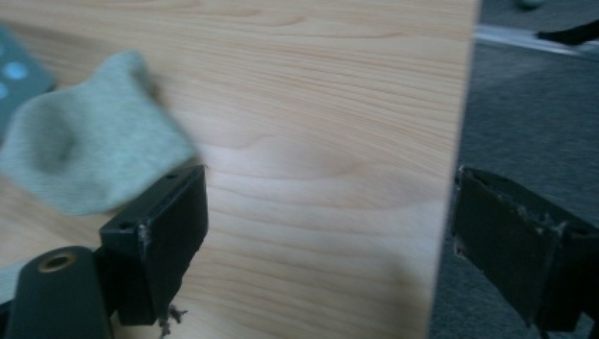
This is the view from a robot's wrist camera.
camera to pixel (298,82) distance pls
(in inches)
Somewhere near 7.1 inches.
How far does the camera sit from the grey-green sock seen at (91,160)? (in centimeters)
I'd estimate 14.9 centimeters.
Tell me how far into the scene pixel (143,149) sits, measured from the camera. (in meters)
0.147 meters.
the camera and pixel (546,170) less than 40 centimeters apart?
Nope.
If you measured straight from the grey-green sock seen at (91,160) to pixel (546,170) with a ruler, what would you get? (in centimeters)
96.9 centimeters or so.
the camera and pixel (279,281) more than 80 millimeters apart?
Yep.
